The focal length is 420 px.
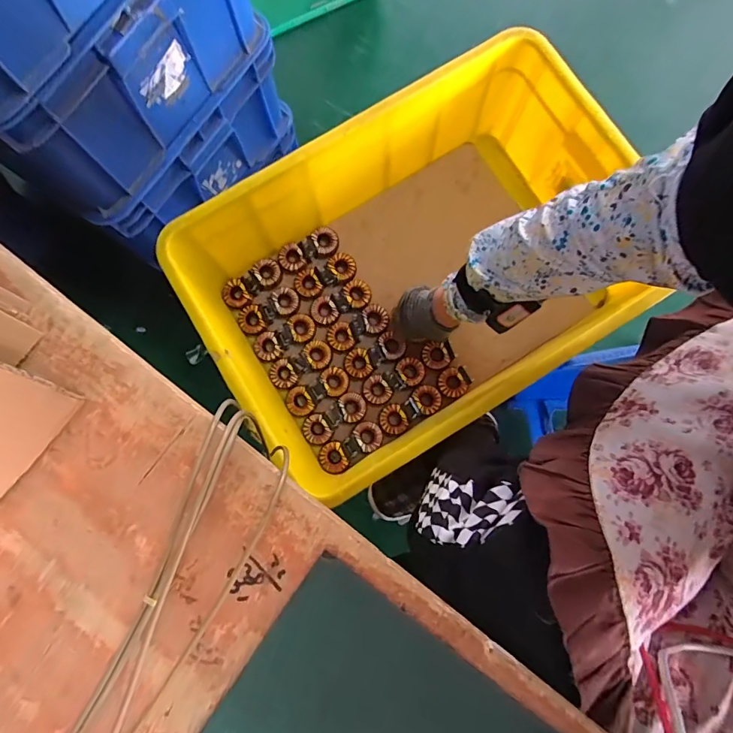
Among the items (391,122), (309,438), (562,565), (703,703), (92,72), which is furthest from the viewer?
(309,438)

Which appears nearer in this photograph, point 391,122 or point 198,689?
point 198,689

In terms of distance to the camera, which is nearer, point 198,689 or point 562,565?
point 198,689

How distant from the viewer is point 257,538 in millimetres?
242

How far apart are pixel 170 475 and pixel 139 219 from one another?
1.792 ft

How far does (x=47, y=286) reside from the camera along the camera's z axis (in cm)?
27.0

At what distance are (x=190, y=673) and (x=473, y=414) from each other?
371 millimetres

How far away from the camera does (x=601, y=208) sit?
1.029 feet

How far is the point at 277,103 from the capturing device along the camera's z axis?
2.570 ft

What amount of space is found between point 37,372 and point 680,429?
0.44 m

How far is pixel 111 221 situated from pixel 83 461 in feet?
1.62

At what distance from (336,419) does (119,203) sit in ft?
1.47

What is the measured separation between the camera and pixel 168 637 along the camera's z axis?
0.23 meters

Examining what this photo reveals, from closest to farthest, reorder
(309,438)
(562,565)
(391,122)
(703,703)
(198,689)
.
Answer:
1. (198,689)
2. (562,565)
3. (703,703)
4. (391,122)
5. (309,438)

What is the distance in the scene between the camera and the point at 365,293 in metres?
0.70

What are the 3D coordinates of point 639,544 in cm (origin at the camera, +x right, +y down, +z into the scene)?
(17.7, 11.5, 27.4)

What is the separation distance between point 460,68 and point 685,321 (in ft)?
1.43

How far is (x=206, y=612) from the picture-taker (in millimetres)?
236

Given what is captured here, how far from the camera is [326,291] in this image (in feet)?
2.32

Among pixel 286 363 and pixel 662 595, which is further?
pixel 286 363

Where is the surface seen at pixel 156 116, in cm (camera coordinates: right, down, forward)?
(-28.6, -34.1, 57.7)

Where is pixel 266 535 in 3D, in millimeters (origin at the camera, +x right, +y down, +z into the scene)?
(-57, 96, 242)

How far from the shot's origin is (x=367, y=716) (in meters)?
0.23
